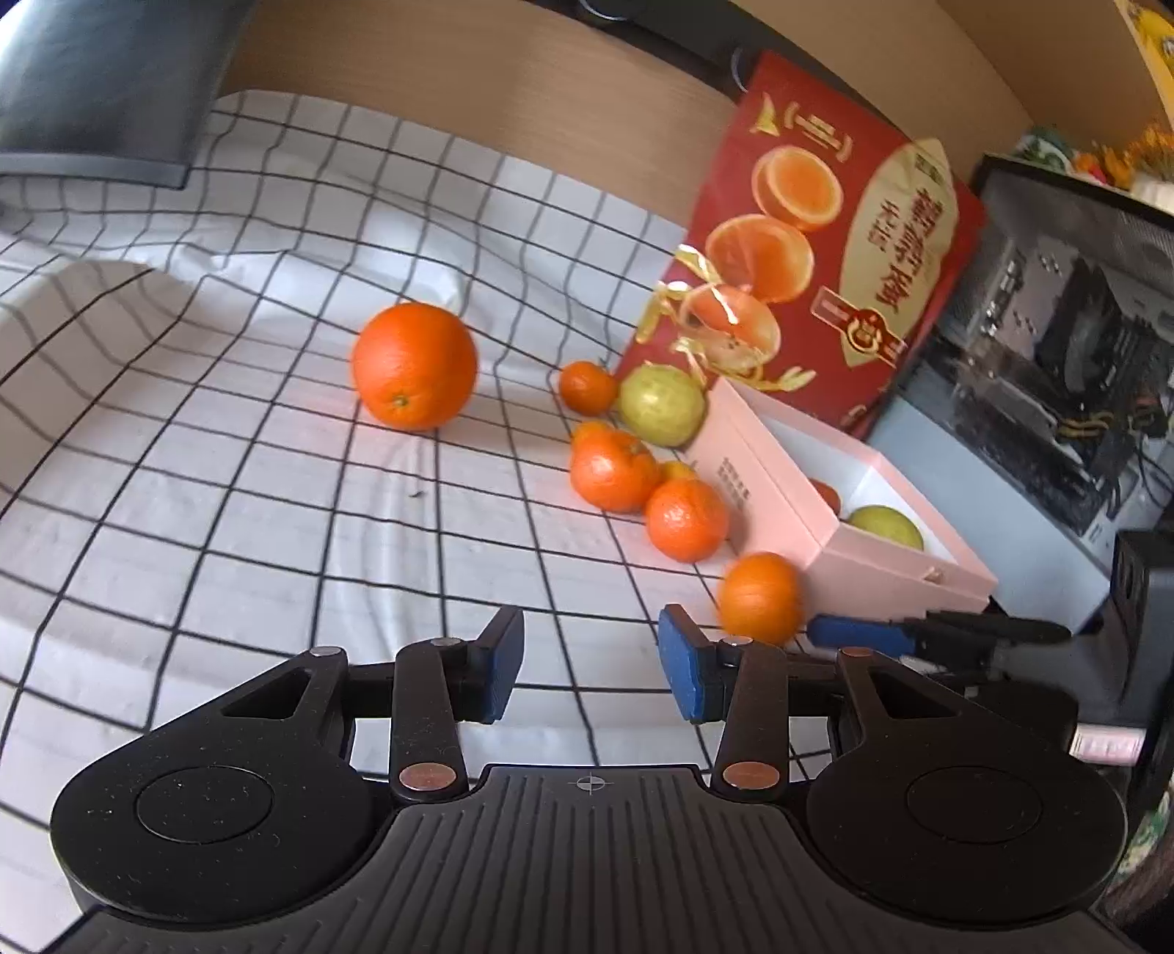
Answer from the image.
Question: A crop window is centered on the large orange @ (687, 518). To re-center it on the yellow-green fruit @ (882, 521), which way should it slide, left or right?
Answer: right

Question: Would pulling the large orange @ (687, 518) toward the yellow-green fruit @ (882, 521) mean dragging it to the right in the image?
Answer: yes

